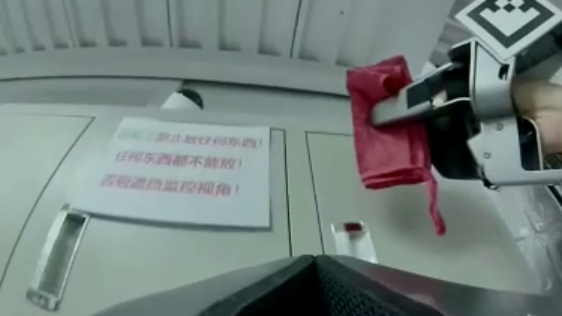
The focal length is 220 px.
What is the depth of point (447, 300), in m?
0.060
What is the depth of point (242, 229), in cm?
20.2
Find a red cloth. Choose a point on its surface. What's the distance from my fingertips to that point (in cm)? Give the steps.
Where the fingertips would meet: at (324, 247), depth ≈ 11.0 cm
Red cloth: at (394, 153), depth ≈ 20.6 cm
Forward = object depth - fingertip depth = 20.6 - 11.0 = 9.6 cm
Right of the fingertips ≈ 7.3 cm
Down from the fingertips ≈ -4.4 cm
Distance = √(forward² + right² + down²) = √(9.6² + 7.3² + (-4.4)²) = 12.8 cm
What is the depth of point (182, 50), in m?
1.183
